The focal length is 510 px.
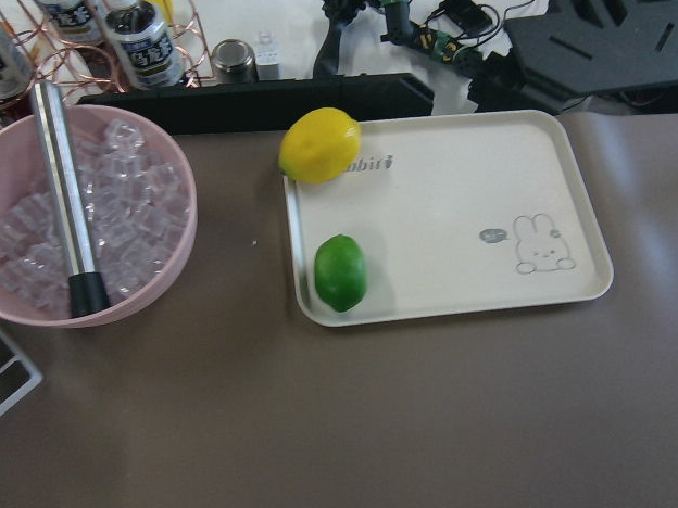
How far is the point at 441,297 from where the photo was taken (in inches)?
18.97

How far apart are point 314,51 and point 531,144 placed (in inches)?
13.43

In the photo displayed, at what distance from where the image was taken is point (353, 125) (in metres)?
0.50

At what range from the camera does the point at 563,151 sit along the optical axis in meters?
0.54

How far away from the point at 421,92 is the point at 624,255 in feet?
0.88

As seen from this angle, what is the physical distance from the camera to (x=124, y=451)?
424 millimetres

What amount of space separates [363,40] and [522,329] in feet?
1.57

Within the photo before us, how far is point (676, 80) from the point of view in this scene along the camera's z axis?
569 millimetres

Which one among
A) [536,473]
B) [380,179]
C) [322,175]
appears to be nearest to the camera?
[536,473]

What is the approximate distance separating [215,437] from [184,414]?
3.5cm

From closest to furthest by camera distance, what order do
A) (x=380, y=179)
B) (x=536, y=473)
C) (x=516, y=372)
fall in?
(x=536, y=473) < (x=516, y=372) < (x=380, y=179)

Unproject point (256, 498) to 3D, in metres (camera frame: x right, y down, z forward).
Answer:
(-0.068, 0.202, 0.414)

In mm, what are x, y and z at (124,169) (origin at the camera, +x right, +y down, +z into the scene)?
(-190, -75, 449)

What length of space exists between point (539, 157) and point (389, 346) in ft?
0.87

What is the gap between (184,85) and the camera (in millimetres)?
572

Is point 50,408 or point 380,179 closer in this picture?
point 50,408

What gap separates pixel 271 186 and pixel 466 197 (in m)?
0.20

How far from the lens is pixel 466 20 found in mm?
746

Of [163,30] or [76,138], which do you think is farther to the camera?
[163,30]

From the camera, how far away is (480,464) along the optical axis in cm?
43.1

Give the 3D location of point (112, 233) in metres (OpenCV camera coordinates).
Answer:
(-0.195, -0.017, 0.436)

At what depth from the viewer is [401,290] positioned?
1.586ft

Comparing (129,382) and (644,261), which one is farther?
(644,261)
